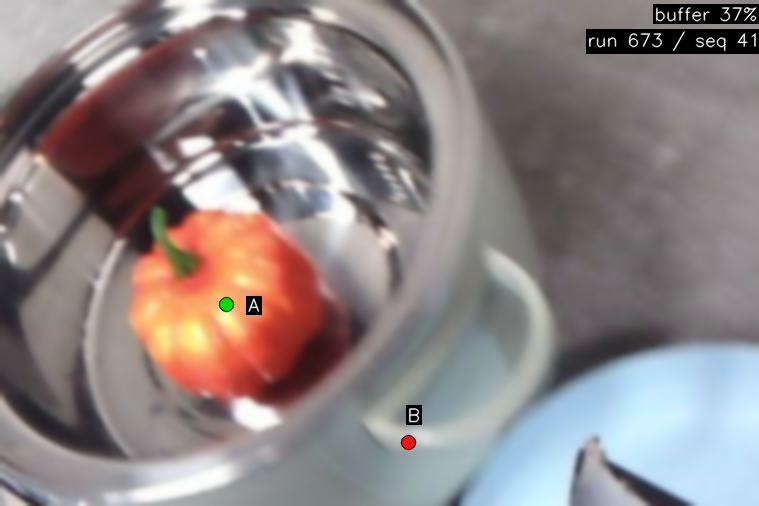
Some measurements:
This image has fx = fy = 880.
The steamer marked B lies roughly 6.0 inches from the fingertips.
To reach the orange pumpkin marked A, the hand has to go left.
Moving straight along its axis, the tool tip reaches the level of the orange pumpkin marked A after 8.3 inches.
